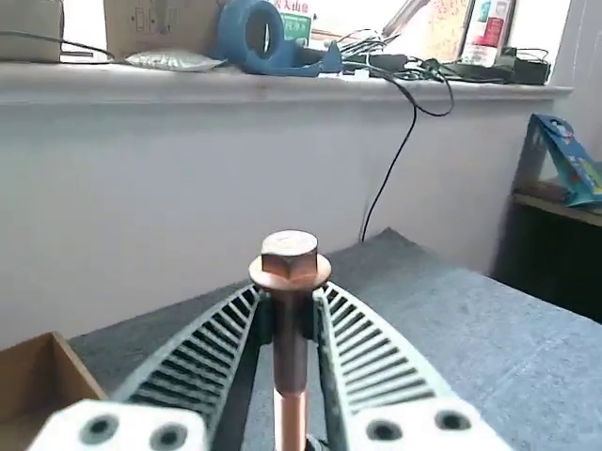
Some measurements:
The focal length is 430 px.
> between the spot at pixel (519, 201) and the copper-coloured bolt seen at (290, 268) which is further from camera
spot at pixel (519, 201)
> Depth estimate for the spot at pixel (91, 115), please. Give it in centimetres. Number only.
38.2
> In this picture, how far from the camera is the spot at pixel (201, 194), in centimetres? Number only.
48.3
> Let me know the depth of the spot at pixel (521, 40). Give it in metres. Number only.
1.115
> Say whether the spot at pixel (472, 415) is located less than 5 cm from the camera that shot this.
No.
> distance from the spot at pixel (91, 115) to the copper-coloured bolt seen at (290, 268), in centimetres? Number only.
34.0
